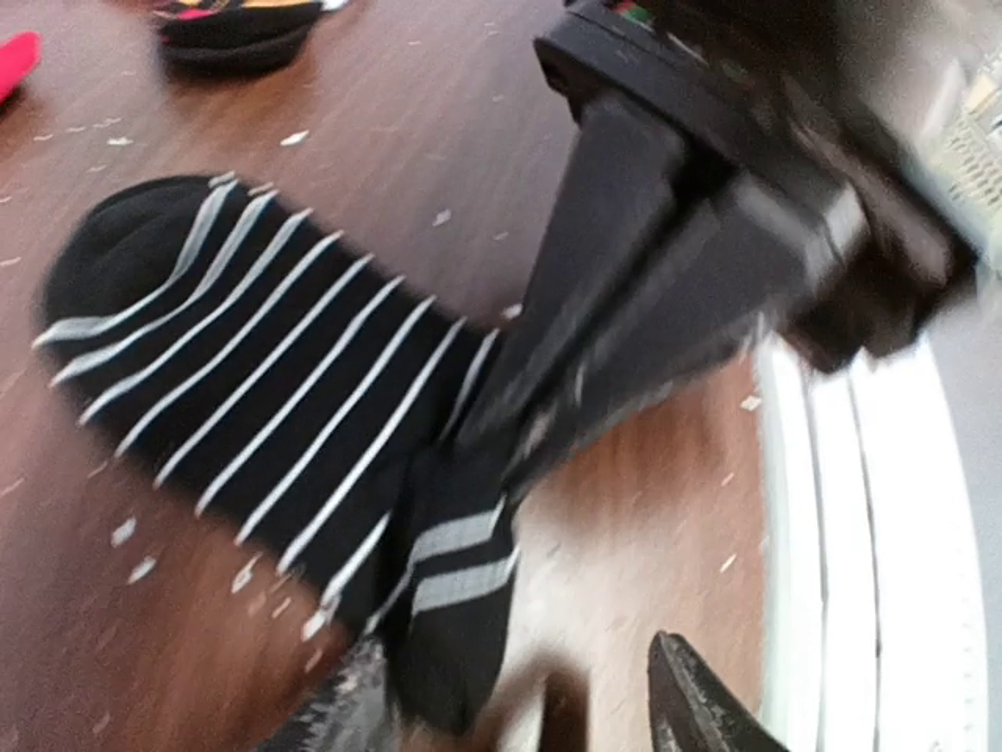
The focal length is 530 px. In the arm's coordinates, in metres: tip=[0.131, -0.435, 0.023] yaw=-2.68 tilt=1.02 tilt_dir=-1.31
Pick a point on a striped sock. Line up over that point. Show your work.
Striped sock: pixel (245, 353)
Where the gripper would land: (505, 661)
Error right in the picture ~ -0.069 m
Error up in the picture ~ 0.064 m
Picture right, in the arm's axes = (cos(yaw), sin(yaw)) = (cos(-2.68), sin(-2.68)) = (-0.895, -0.445)
Picture up, in the arm's axes = (-sin(yaw), cos(yaw)) = (0.445, -0.895)
Move = error right * picture right + error up * picture up = -0.069 * (-0.895, -0.445) + 0.064 * (0.445, -0.895) = (0.090, -0.027) m
New position = tip + move = (0.131, -0.435) + (0.090, -0.027) = (0.221, -0.462) m
Length of the move = sqrt(0.090**2 + (-0.027)**2) = 0.094 m
Lined up already (within 0.02 m)? 0.094 >= 0.02, so no
